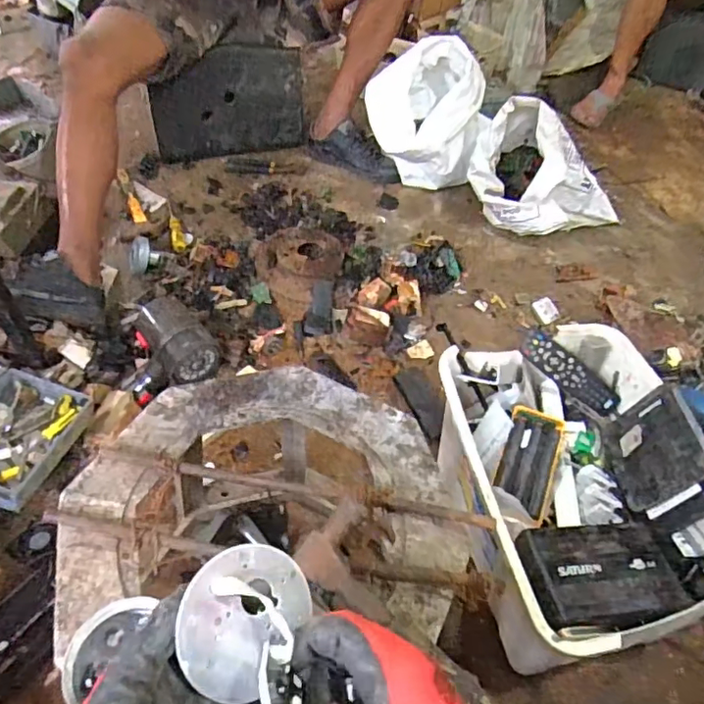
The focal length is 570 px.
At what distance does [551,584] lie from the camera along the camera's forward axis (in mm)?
630

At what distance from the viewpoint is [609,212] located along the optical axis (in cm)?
143.6

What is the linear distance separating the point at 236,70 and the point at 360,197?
1.495 feet

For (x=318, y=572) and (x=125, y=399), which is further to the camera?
(x=125, y=399)

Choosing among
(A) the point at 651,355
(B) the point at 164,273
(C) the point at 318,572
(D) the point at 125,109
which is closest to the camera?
(C) the point at 318,572

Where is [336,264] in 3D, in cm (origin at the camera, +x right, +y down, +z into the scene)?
(-3.4, -19.9, 128.0)

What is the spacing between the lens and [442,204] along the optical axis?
1.487m

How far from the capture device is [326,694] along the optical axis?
0.324 m

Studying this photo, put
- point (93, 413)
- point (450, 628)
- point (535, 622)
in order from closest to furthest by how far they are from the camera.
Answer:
point (535, 622), point (450, 628), point (93, 413)

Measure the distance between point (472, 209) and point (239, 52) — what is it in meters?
0.717

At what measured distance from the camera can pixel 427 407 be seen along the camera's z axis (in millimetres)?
1073

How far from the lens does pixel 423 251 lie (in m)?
1.273

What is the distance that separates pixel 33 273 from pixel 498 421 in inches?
33.81

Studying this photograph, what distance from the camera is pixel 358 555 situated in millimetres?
569

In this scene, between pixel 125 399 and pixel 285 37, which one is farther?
pixel 285 37

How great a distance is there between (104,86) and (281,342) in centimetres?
64.0

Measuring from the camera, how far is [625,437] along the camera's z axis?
2.613 feet

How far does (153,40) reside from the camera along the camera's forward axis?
4.060 feet

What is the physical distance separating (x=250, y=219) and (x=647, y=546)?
3.627ft

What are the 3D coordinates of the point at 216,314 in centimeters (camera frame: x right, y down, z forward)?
(-28.6, -7.9, 119.0)

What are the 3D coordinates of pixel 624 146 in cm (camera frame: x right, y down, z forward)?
(82.9, -62.6, 172.3)

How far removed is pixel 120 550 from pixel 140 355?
0.611m

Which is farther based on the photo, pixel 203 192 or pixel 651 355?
pixel 203 192
